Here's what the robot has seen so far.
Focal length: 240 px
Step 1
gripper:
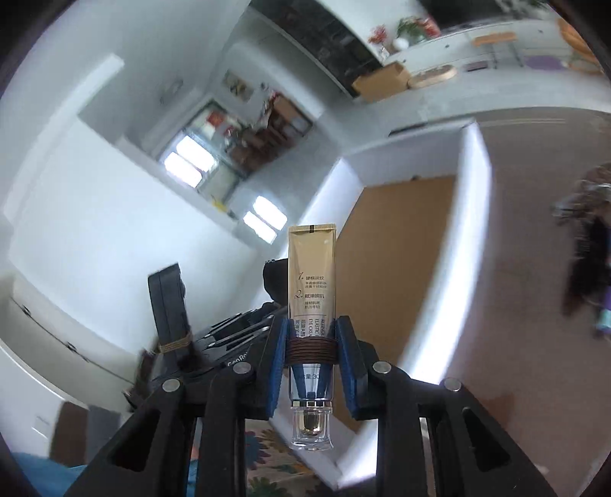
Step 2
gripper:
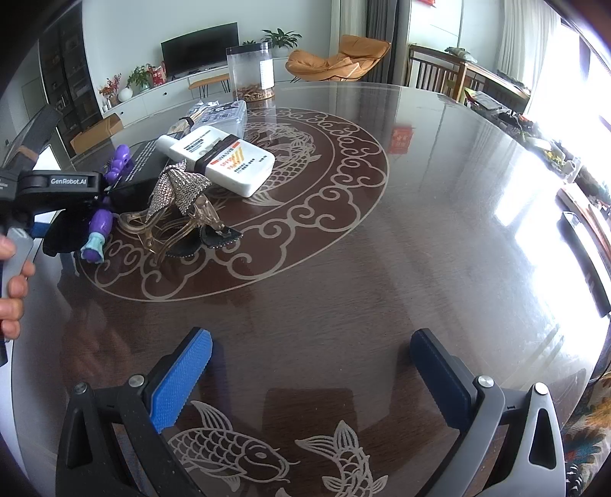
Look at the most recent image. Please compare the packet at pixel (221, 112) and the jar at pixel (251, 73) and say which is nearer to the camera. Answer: The packet
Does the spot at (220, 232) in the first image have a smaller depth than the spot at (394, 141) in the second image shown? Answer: No
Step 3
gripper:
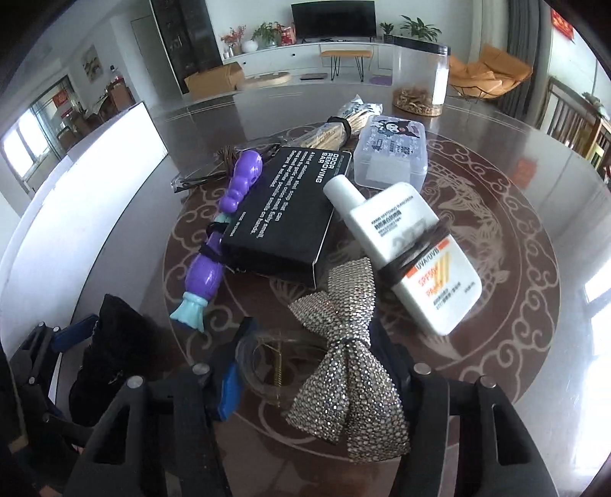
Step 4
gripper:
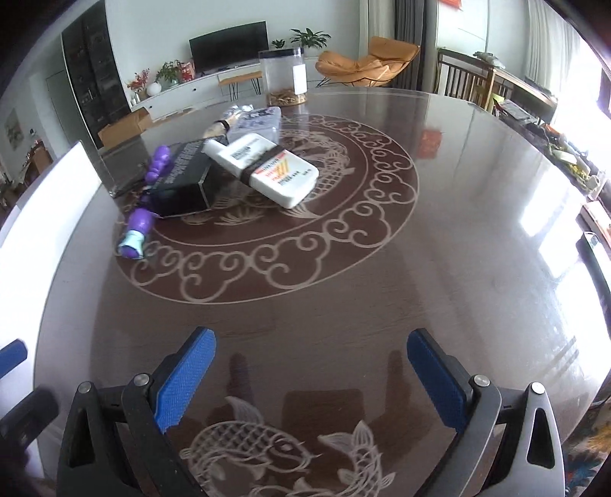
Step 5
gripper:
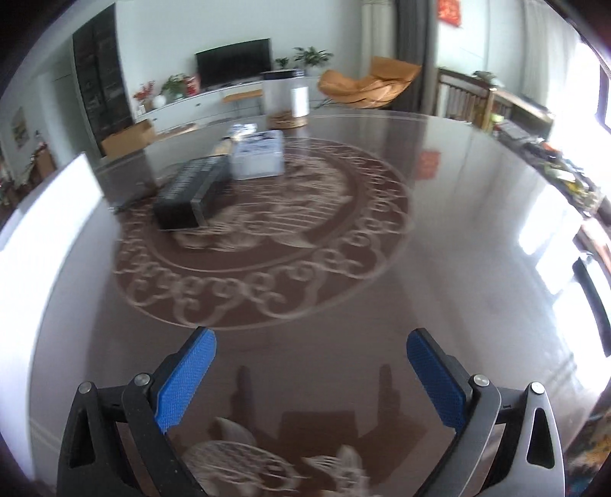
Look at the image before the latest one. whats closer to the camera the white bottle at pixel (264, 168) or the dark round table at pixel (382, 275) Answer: The dark round table
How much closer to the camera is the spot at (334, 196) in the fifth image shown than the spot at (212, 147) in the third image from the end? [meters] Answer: 0.04 m
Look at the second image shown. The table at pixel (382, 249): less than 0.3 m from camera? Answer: Yes
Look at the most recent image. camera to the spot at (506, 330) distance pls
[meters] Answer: Approx. 0.14 m
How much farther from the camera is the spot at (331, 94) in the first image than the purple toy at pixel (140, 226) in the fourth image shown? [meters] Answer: 3.39 m
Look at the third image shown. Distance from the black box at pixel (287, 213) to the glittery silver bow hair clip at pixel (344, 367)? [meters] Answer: Approx. 0.10 m
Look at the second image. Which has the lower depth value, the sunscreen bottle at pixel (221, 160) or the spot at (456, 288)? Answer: The spot at (456, 288)
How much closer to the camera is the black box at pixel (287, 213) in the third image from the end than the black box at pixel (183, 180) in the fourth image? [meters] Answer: 0.04 m
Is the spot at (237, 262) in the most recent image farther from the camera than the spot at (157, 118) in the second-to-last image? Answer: No
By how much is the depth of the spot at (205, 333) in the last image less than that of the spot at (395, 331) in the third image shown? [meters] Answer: 0.03 m
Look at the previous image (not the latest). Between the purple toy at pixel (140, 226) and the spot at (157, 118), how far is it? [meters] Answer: Approx. 3.52 m
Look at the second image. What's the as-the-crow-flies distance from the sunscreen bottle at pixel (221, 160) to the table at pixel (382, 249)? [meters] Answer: Approx. 0.15 m
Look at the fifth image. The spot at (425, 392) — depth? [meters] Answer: Approx. 0.12 m
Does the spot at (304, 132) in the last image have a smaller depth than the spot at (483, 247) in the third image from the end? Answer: No
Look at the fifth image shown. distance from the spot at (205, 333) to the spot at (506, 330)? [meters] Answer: Approx. 0.22 m
